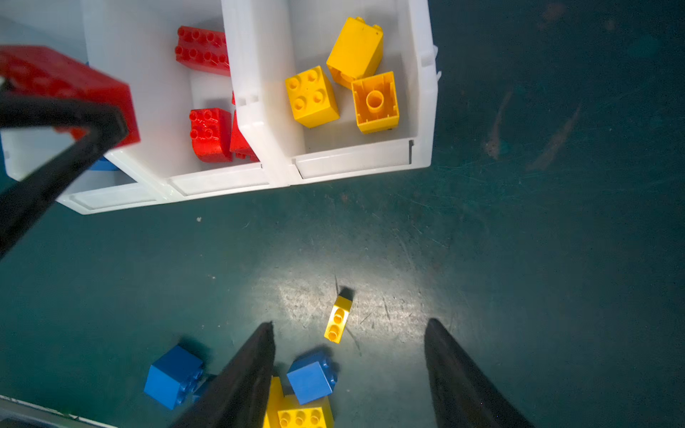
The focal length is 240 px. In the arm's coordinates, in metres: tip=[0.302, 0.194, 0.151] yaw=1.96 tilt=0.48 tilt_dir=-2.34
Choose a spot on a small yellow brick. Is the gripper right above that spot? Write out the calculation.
Small yellow brick: pixel (343, 305)
Spot straight below the gripper: (370, 251)
Error right in the image ≈ -0.024 m
Error up in the image ≈ -0.046 m
Image right, in the arm's axes = (cos(yaw), sin(yaw)) = (cos(1.96), sin(1.96)) = (-0.379, 0.925)
Image up, in the arm's axes = (-sin(yaw), cos(yaw)) = (-0.925, -0.379)
Move = error right × image right + error up × image up = -0.024 × (-0.379, 0.925) + (-0.046) × (-0.925, -0.379) = (0.052, -0.005) m
Target = tip + move = (0.302, 0.194) + (0.052, -0.005) = (0.354, 0.189) m
Distance to move = √(0.052² + (-0.005)²) = 0.052 m
Lined up (within 0.02 m)? 0.052 ≥ 0.02, so no
